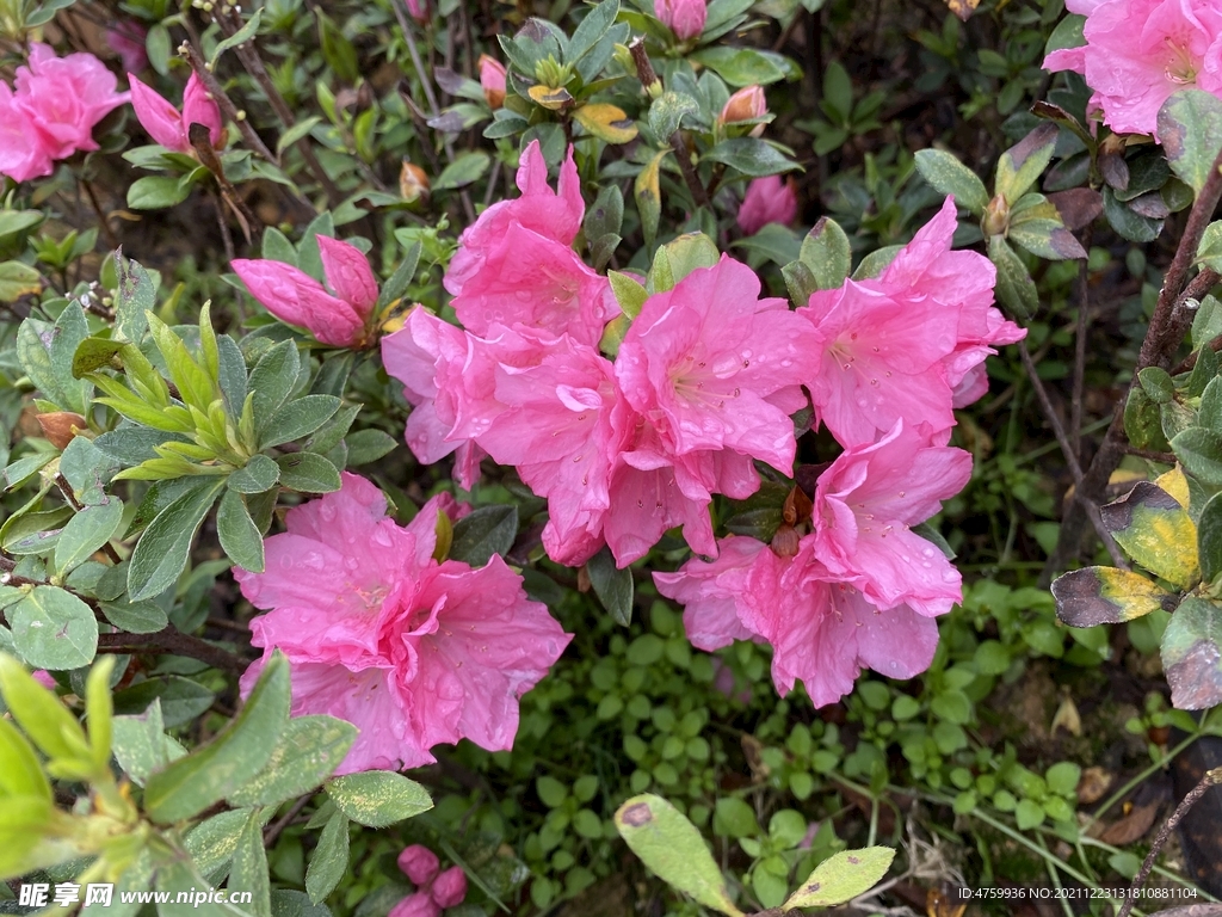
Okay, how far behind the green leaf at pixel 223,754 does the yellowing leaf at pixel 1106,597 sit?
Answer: 6.6cm.
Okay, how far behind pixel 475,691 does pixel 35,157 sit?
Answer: 7.3cm.
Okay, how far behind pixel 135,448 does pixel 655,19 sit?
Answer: 6.7cm.
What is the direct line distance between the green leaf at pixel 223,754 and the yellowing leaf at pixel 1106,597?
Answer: 20.5cm.
